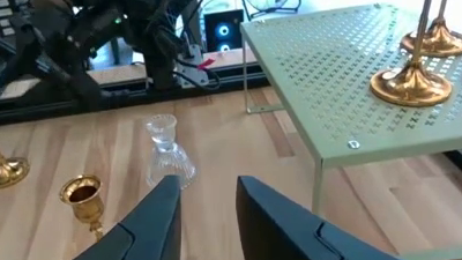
<question>If a marble started at the tall gold candlestick at [448, 43] and rolled straight toward the left edge of the photo, would it cross the photo's centre line?</question>
<answer>yes</answer>
<question>If this photo were rotated 360 degrees, which side would the short gold candlestick at [81, 190] be on, right or left?</question>
<answer>left</answer>
<question>If you had to point to where the matt pale-green perforated metal stand at [325, 49] is, would you point left or right of centre?</question>
<answer>right</answer>
<question>Sliding the short gold candlestick at [81, 190] away from the tall gold candlestick at [448, 43]? Push it left or right, as the camera sees it?</question>
<answer>left</answer>
<question>Suppose you stand behind the camera facing the same way. Which shoulder, left or right, is the matt pale-green perforated metal stand at [325, 49] farther from?</question>
<answer>left</answer>
